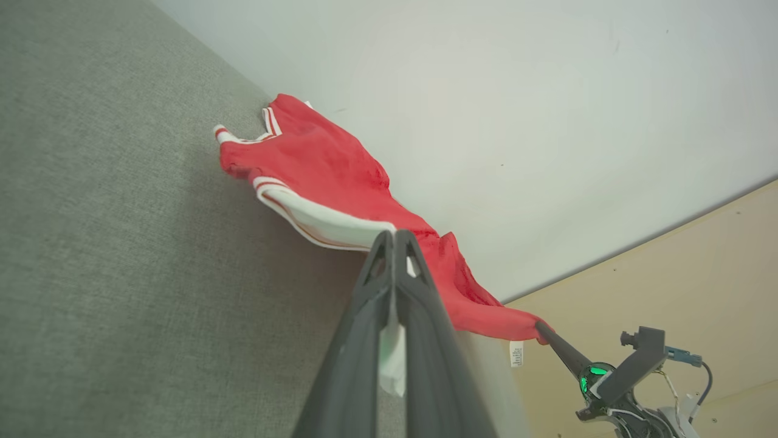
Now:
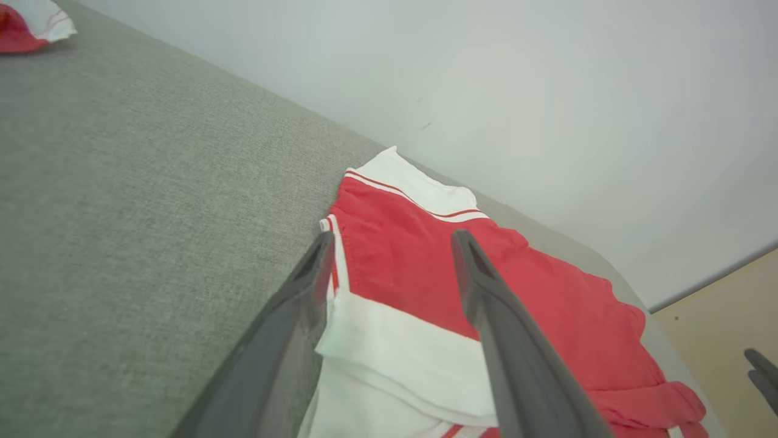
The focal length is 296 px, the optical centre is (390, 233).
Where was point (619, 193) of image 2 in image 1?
[474, 217]
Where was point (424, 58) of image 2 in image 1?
[342, 66]
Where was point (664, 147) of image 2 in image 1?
[507, 189]
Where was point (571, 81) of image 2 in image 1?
[452, 122]
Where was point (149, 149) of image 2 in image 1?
[74, 83]
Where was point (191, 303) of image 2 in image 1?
[111, 223]
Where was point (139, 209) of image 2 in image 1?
[65, 136]
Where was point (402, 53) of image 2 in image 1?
[323, 55]
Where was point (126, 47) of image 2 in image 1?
out of view
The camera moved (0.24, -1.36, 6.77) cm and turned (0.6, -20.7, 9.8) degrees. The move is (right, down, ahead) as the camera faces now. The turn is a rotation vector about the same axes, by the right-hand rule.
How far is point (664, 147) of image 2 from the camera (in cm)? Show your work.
Same point in image 1: (507, 189)
Lens distortion: too large to triangulate
Depth by eye ≈ 59.5 cm
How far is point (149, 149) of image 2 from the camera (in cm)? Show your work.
Same point in image 1: (74, 83)
Lens distortion: too large to triangulate
Depth by eye ≈ 16.6 cm
